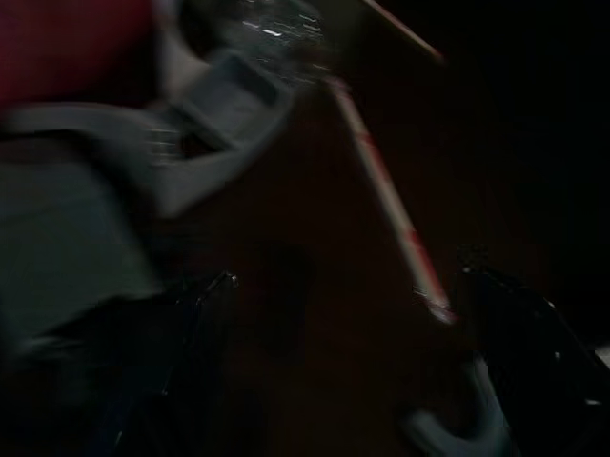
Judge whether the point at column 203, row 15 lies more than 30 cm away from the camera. nope
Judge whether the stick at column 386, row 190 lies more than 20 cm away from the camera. yep
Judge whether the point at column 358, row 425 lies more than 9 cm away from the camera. yep
